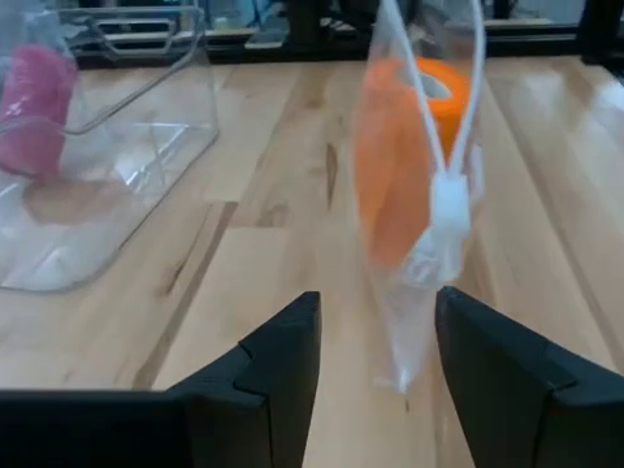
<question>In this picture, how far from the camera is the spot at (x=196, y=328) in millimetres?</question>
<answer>243</answer>
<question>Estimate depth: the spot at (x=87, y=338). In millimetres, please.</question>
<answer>245</answer>
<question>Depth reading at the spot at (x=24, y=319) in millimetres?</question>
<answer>263</answer>
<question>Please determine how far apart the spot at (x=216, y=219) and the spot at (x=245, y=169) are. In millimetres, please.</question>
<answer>71</answer>
